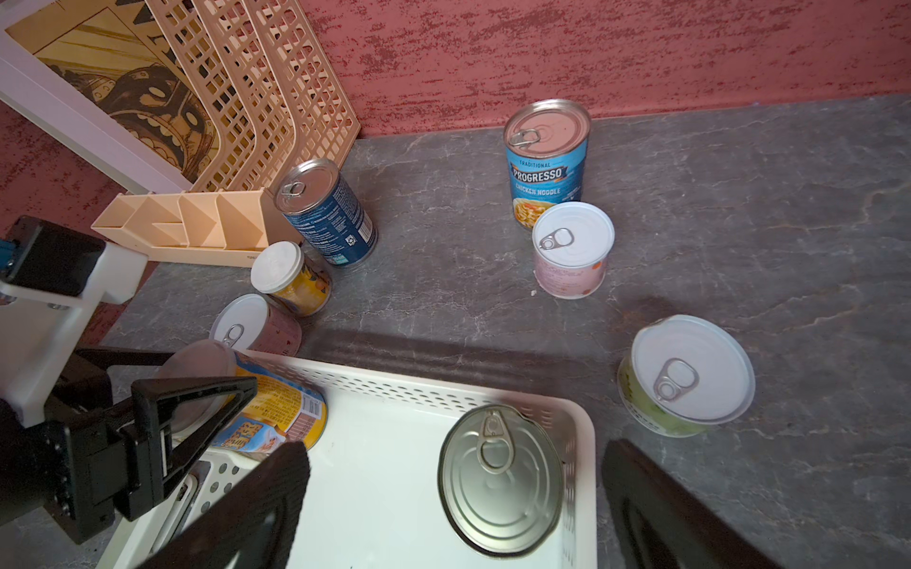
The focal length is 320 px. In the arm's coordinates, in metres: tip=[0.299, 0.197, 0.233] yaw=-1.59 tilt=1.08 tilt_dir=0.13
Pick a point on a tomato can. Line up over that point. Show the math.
Tomato can: pixel (500, 493)
Spot straight below the gripper: (504, 486)
Error right in the image ≈ -0.003 m
Error up in the image ≈ -0.003 m
Image right, in the arm's axes = (cos(yaw), sin(yaw)) = (cos(-1.59), sin(-1.59)) = (-0.019, -1.000)
Image up, in the arm's axes = (-sin(yaw), cos(yaw)) = (1.000, -0.019)
Move = error right * image right + error up * image up = -0.003 * (-0.019, -1.000) + (-0.003) * (1.000, -0.019) = (-0.003, 0.003) m
Goal = tip + move = (0.299, 0.197) + (-0.003, 0.003) = (0.296, 0.200) m
Length of the move = sqrt((-0.003)^2 + 0.003^2) = 0.004 m
Lined up to begin with (within 0.02 m)? 0.004 < 0.02, so yes
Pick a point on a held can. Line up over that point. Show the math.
Held can: pixel (279, 402)
Spot straight below the gripper: (504, 486)
Error right in the image ≈ -0.197 m
Error up in the image ≈ 0.062 m
Image right, in the arm's axes = (cos(yaw), sin(yaw)) = (cos(-1.59), sin(-1.59)) = (-0.019, -1.000)
Image up, in the arm's axes = (-sin(yaw), cos(yaw)) = (1.000, -0.019)
Move = error right * image right + error up * image up = -0.197 * (-0.019, -1.000) + 0.062 * (1.000, -0.019) = (0.066, 0.196) m
Goal = tip + move = (0.299, 0.197) + (0.066, 0.196) = (0.365, 0.393) m
Length of the move = sqrt(0.066^2 + 0.196^2) = 0.207 m
Lined up to begin with (within 0.02 m)? 0.207 >= 0.02, so no
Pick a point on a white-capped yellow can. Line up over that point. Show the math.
White-capped yellow can: pixel (285, 273)
Spot straight below the gripper: (504, 486)
Error right in the image ≈ -0.239 m
Error up in the image ≈ 0.200 m
Image right, in the arm's axes = (cos(yaw), sin(yaw)) = (cos(-1.59), sin(-1.59)) = (-0.019, -1.000)
Image up, in the arm's axes = (-sin(yaw), cos(yaw)) = (1.000, -0.019)
Move = error right * image right + error up * image up = -0.239 * (-0.019, -1.000) + 0.200 * (1.000, -0.019) = (0.205, 0.235) m
Goal = tip + move = (0.299, 0.197) + (0.205, 0.235) = (0.504, 0.432) m
Length of the move = sqrt(0.205^2 + 0.235^2) = 0.312 m
Lined up to begin with (within 0.02 m)? 0.312 >= 0.02, so no
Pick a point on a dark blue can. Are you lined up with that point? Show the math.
Dark blue can: pixel (330, 221)
Spot straight below the gripper: (504, 486)
Error right in the image ≈ -0.188 m
Error up in the image ≈ 0.257 m
Image right, in the arm's axes = (cos(yaw), sin(yaw)) = (cos(-1.59), sin(-1.59)) = (-0.019, -1.000)
Image up, in the arm's axes = (-sin(yaw), cos(yaw)) = (1.000, -0.019)
Move = error right * image right + error up * image up = -0.188 * (-0.019, -1.000) + 0.257 * (1.000, -0.019) = (0.261, 0.183) m
Goal = tip + move = (0.299, 0.197) + (0.261, 0.183) = (0.560, 0.380) m
Length of the move = sqrt(0.261^2 + 0.183^2) = 0.319 m
Lined up (within 0.02 m)? 0.319 >= 0.02, so no
